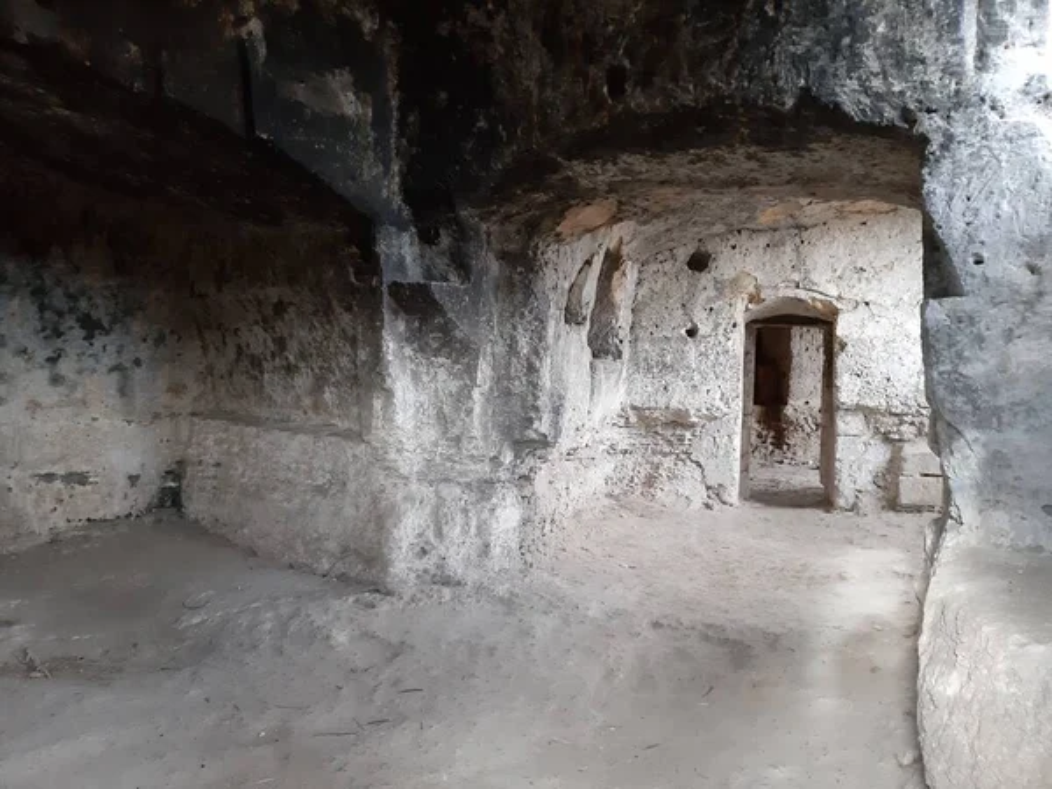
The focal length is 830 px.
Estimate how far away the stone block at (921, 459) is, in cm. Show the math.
Edge pixels: (901, 459), (939, 459)
Real size: about 26.7 cm
Size in pixels = 939 - 901 = 38 px
Depth = focal length * real size / size in pixels = 830 * 26.7 / 38 = 583.2 cm
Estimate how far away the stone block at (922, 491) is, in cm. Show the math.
Edge pixels: (897, 493), (942, 493)
Real size: about 32.2 cm
Size in pixels = 942 - 897 = 45 px
Depth = focal length * real size / size in pixels = 830 * 32.2 / 45 = 593.9 cm
